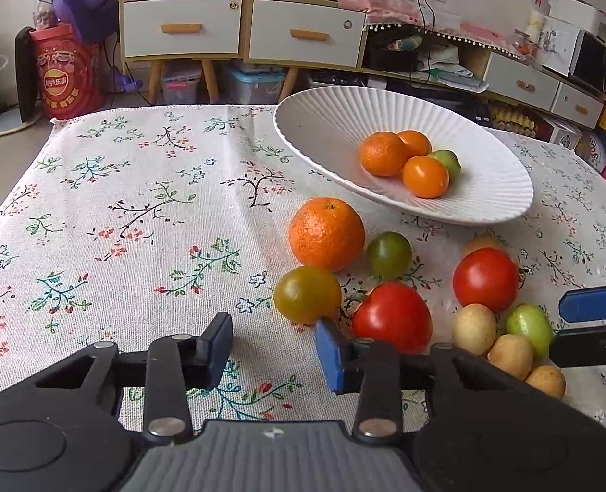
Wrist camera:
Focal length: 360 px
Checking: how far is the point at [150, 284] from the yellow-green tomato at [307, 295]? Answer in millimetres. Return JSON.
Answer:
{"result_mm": 82}
